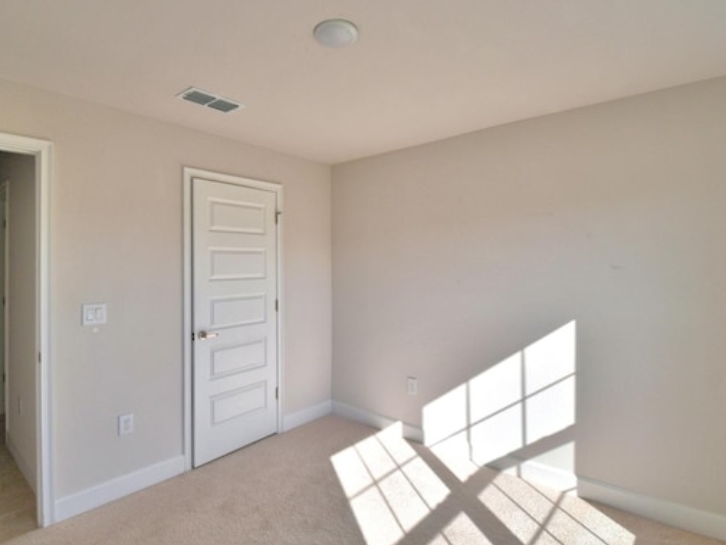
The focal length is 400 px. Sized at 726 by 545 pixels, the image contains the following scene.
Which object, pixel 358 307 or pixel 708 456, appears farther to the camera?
pixel 358 307

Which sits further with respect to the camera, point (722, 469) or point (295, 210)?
point (295, 210)

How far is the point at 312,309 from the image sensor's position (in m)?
3.87

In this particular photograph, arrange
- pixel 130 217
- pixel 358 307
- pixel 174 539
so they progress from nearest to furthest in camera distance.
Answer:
pixel 174 539 → pixel 130 217 → pixel 358 307

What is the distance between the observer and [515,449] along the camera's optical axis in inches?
116

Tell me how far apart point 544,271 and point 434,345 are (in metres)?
1.03

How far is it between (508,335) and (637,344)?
2.45ft

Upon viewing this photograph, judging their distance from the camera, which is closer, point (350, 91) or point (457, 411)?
point (350, 91)

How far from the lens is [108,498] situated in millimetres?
2451

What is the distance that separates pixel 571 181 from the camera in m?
2.69

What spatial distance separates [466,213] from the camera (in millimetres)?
3136

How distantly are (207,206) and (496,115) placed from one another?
2.16m

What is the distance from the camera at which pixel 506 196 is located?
2950 mm

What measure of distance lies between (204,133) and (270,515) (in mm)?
2640

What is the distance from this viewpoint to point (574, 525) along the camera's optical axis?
7.81 feet

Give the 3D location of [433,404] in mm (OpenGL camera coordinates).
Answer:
(565, -1078, -3359)

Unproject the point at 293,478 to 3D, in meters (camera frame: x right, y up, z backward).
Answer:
(-0.49, -1.43, -2.82)

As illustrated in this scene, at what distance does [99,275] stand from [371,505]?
2.21 m

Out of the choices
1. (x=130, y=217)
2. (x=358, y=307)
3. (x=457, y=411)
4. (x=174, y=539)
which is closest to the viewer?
(x=174, y=539)

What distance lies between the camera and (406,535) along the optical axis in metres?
2.25

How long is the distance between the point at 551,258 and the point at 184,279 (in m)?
2.56

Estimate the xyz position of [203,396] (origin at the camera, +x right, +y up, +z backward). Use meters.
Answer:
(-1.20, -0.92, -2.96)

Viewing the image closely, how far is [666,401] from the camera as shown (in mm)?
2424
